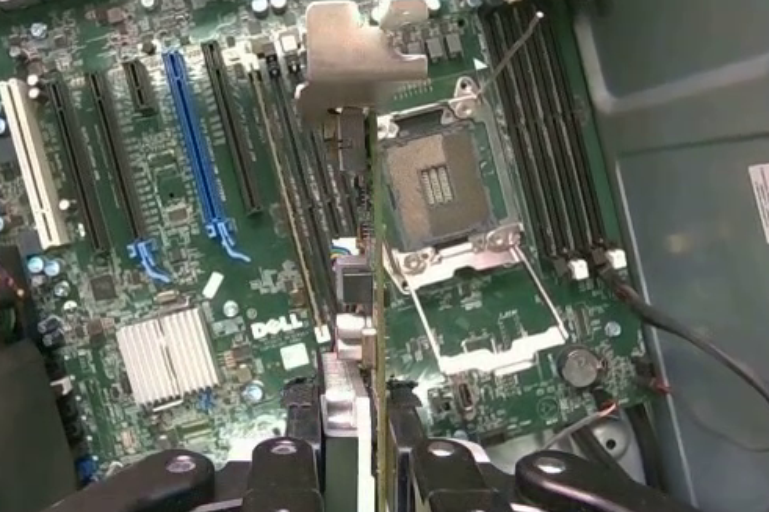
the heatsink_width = 43 millimeters
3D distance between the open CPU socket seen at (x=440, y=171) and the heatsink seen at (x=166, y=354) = 170 millimeters
